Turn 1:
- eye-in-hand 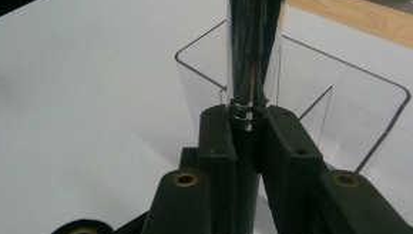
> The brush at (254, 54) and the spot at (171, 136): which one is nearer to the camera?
The brush at (254, 54)
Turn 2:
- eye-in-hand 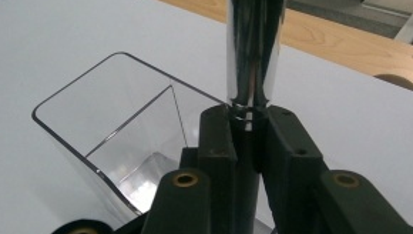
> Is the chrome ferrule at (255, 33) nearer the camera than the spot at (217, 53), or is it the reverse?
The chrome ferrule at (255, 33)
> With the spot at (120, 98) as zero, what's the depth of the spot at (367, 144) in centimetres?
4.4 centimetres
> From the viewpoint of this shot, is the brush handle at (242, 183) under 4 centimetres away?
No
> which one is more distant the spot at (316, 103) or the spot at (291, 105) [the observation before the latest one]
The spot at (291, 105)
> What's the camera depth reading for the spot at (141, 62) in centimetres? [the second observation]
17.3 centimetres
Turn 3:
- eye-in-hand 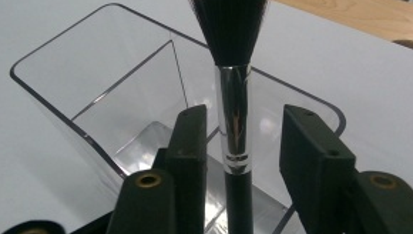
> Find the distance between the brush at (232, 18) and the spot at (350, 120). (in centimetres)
16.8 centimetres
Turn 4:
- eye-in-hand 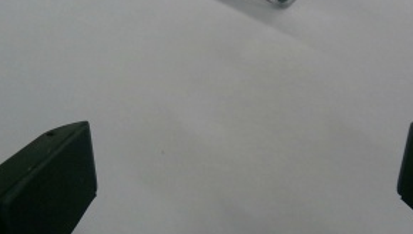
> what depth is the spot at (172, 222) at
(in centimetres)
17.0 centimetres
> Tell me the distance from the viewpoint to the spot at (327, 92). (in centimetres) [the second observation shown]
28.0 centimetres
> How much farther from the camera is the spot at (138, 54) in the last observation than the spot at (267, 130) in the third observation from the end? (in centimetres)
13.7 centimetres
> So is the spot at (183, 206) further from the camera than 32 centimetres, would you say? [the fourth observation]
No
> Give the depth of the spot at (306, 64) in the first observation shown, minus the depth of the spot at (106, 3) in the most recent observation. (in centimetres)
-6.4 centimetres
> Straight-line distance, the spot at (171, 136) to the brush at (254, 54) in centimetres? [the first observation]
21.4 centimetres
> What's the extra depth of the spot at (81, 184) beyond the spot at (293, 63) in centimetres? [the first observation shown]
6.1 centimetres
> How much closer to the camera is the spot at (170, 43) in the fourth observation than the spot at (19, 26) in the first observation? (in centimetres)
22.5 centimetres
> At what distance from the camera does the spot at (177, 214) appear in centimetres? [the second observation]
6.1 centimetres
